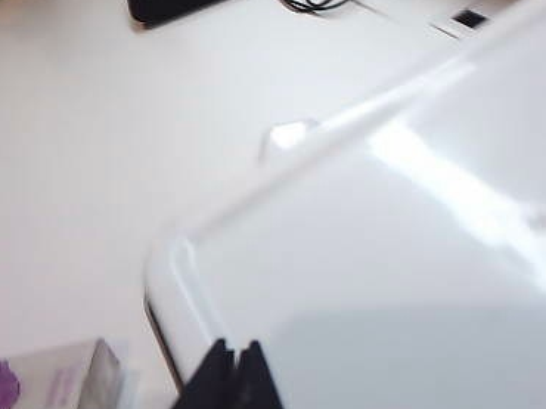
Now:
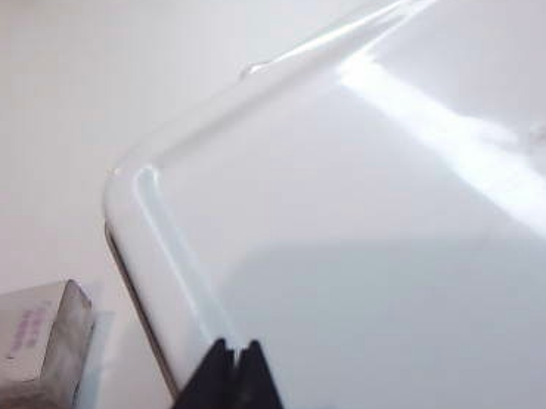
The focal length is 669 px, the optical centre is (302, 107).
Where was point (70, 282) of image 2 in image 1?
[100, 341]
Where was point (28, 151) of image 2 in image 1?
[58, 209]
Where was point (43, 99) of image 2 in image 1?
[72, 158]
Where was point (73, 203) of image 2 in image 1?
[100, 261]
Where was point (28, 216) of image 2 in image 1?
[58, 274]
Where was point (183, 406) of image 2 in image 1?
on the gripper
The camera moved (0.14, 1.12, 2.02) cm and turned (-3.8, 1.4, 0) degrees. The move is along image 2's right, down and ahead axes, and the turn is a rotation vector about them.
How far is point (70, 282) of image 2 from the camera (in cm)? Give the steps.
Match in image 1: (100, 341)
Lens distortion: small
Corrected for the turn = (100, 341) rotated by (3.8, -1.4, 0) degrees = (86, 294)
Disparity in x = 86 − 70 = 16 px
Pixels from centre = 86 − 302 = -216 px
Depth = (focal length × move right − pixels from centre × move ahead) / disparity = (669 × 0.14 − (-216) × 2.02) / 16 = (93.66 − (-436.32)) / 16 = 529.98 / 16 = 33.1 cm
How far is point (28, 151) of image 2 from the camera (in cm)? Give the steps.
Match in image 1: (58, 209)
Lens distortion: small
Corrected for the turn = (58, 209) rotated by (3.8, -1.4, 0) degrees = (41, 165)
Disparity in y = 165 − 151 = 14 px
Pixels from centre = 165 − 107 = 58 px
Depth = (focal length × move down − pixels from centre × move ahead) / disparity = (669 × 1.12 − 58 × 2.02) / 14 = (749.28 − 117.16) / 14 = 632.12 / 14 = 45.2 cm
